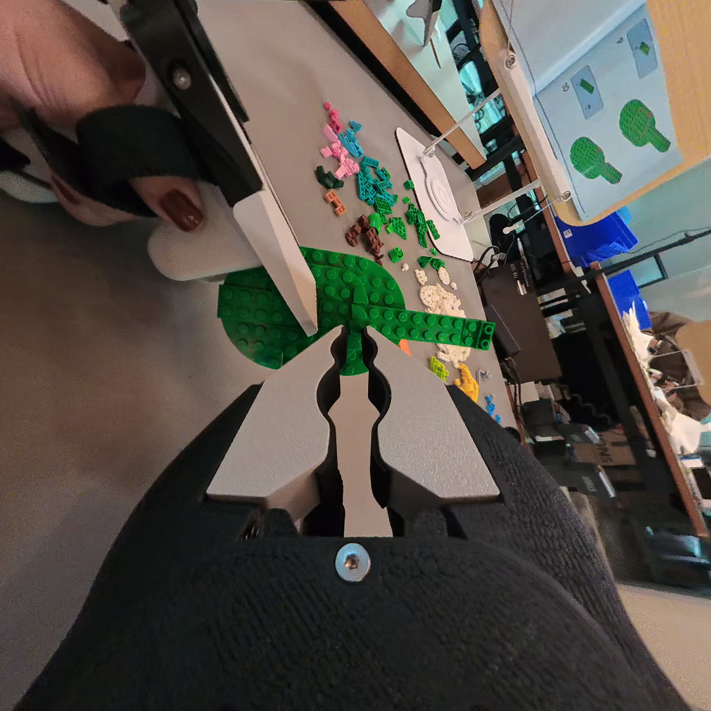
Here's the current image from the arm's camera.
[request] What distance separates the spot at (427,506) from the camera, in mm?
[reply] 65 millimetres
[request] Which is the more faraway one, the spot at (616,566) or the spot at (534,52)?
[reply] The spot at (616,566)
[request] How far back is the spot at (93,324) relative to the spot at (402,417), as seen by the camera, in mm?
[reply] 62 millimetres
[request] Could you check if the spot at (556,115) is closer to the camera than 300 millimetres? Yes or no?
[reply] No
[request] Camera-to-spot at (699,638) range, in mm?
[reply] 2638 millimetres
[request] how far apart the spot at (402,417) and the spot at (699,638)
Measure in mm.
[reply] 4677 millimetres
